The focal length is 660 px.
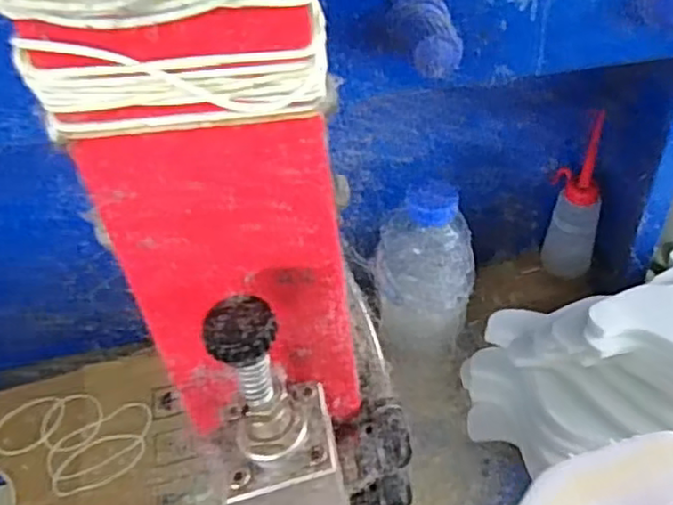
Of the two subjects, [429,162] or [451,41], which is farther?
[429,162]

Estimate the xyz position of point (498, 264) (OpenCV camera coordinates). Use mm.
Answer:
(172, 12, 682)

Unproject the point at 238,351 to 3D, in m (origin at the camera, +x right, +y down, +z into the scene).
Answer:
(-0.024, 0.025, 0.184)

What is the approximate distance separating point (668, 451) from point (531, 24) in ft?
0.819

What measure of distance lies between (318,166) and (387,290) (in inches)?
15.22

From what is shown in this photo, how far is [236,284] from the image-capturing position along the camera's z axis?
203 millimetres

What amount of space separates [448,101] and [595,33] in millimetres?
161

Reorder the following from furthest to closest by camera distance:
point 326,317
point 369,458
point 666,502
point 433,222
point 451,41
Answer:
point 433,222 > point 451,41 > point 666,502 > point 369,458 > point 326,317

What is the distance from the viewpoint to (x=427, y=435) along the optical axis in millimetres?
545

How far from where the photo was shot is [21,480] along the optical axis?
0.586 metres

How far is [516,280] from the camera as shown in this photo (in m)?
0.662

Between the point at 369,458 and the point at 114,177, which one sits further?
the point at 369,458

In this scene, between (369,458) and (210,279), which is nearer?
(210,279)

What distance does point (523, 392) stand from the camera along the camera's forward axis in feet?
1.630

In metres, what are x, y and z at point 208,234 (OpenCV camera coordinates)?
(-0.033, -0.006, 0.190)

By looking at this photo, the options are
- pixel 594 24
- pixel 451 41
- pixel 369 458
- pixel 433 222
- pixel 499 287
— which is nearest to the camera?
pixel 369 458

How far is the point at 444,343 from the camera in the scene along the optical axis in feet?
1.945

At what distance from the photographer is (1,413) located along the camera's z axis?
2.049ft

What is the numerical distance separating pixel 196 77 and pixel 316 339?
103mm

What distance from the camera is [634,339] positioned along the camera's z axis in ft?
1.486

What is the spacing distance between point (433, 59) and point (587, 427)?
0.939 feet

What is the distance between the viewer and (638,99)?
550 millimetres
